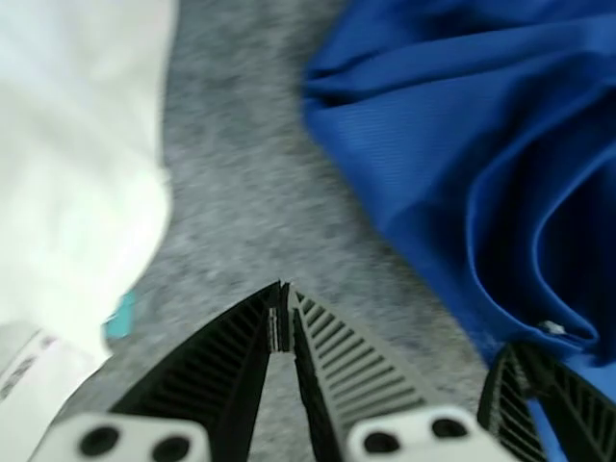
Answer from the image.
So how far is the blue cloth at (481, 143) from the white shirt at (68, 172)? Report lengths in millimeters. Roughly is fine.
140 mm
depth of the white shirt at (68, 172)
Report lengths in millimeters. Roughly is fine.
146 mm
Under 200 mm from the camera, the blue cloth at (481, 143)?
yes
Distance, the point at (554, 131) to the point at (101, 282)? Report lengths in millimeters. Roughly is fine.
167 mm
